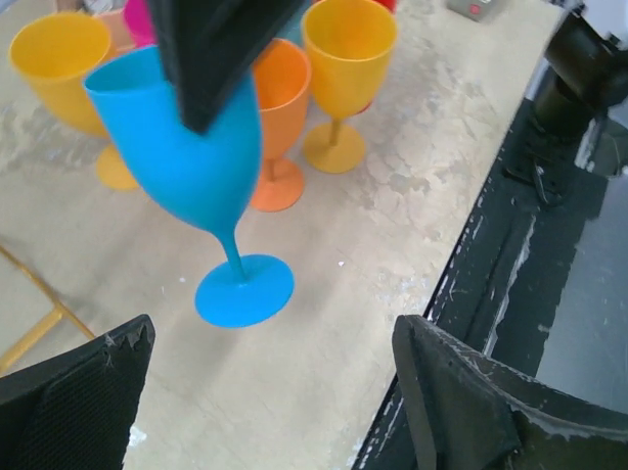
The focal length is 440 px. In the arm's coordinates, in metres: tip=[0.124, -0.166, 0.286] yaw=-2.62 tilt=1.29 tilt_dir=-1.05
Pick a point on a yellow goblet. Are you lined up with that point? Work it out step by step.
Yellow goblet: at (348, 26)
Where the gripper would land if it went straight down: (294, 412)
Offset right in the image ≈ 0.047 m
Offset up in the image ≈ 0.325 m
Image right, in the arm's axes = (cos(yaw), sin(yaw)) = (cos(-2.62), sin(-2.62)) = (-0.867, -0.498)
Image up, in the arm's axes = (-sin(yaw), cos(yaw)) = (0.498, -0.867)
Move = offset right * image right + offset up * image up = 0.047 * (-0.867, -0.498) + 0.325 * (0.498, -0.867) = (0.121, -0.305) m
Target = tip + move = (0.124, -0.166) + (0.121, -0.305) = (0.245, -0.471) m
Distance to move = sqrt(0.121^2 + (-0.305)^2) = 0.328 m
Lined up (within 0.02 m)? 0.328 >= 0.02, so no
